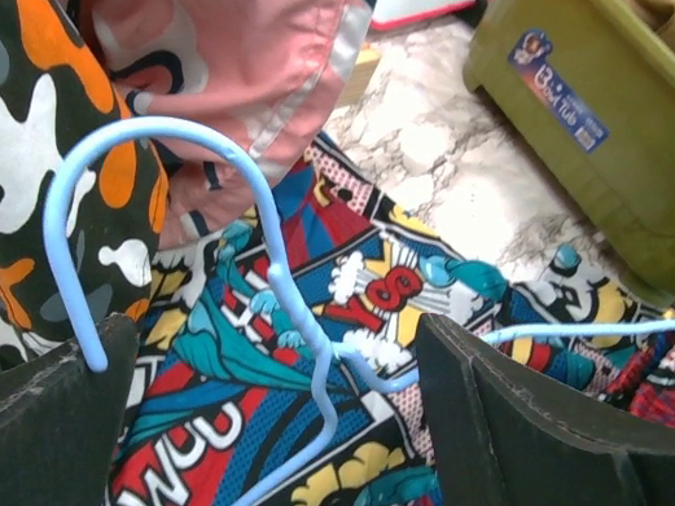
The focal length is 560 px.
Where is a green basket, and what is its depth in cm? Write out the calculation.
Location: (653, 179)
Opposite edges: (552, 172), (672, 54)
Size in pixels = √((672 − 552)² + (172 − 54)²) = 168 px
True size ≈ 14.5 cm
Distance from the camera = focal length × true size / size in pixels = 560 × 14.5 / 168 = 48.3 cm
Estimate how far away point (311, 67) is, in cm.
23.9
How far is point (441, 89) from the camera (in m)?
0.574
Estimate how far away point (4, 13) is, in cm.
13.8
